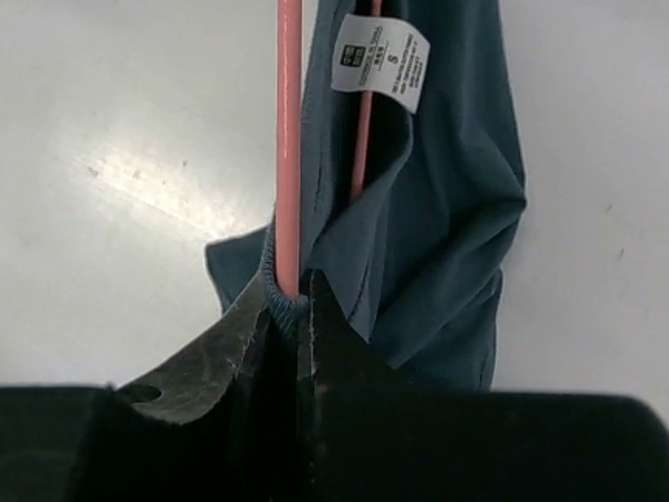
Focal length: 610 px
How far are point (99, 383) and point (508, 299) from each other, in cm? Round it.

Around 32 centimeters.

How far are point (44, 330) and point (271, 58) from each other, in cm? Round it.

Around 28 centimeters.

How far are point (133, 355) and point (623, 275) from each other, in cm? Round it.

Around 38 centimeters.

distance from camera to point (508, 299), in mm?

Estimated at 465 millimeters.

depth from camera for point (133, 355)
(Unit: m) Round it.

Roughly 0.47 meters from the viewpoint.

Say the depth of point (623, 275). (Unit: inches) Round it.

Approximately 18 inches.

